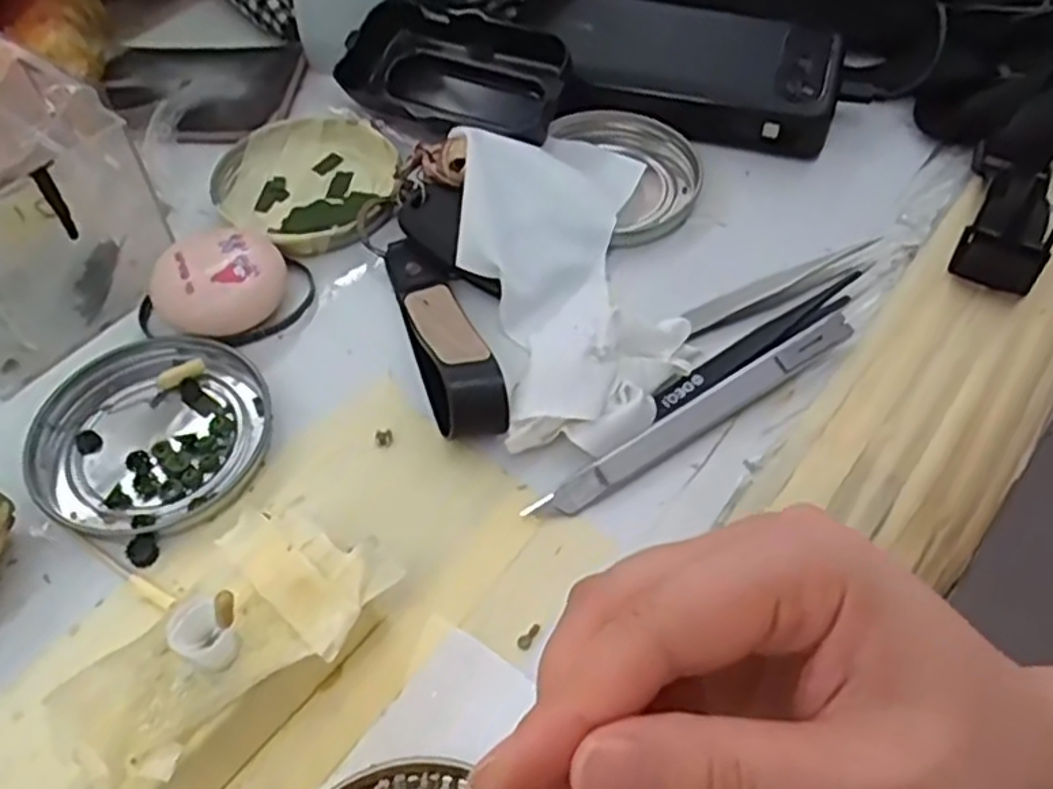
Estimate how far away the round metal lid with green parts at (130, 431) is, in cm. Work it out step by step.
Edge pixels: (24, 439), (270, 439)
Actual size across the line of sight ~ 8.5 cm
Size in pixels = 270 - 24 = 246 px
Focal length ~ 830 px
Depth = focal length * actual size / size in pixels = 830 * 8.5 / 246 = 28.7 cm
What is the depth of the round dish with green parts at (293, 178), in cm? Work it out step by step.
Edge pixels: (210, 185), (398, 185)
Actual size across the line of sight ~ 8.2 cm
Size in pixels = 398 - 210 = 188 px
Depth = focal length * actual size / size in pixels = 830 * 8.2 / 188 = 36.2 cm
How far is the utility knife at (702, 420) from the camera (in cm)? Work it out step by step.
Edge pixels: (522, 516), (843, 313)
Actual size across the line of sight ~ 13.1 cm
Size in pixels = sqrt((843 - 522)**2 + (516 - 313)**2) = 380 px
Depth = focal length * actual size / size in pixels = 830 * 13.1 / 380 = 28.6 cm
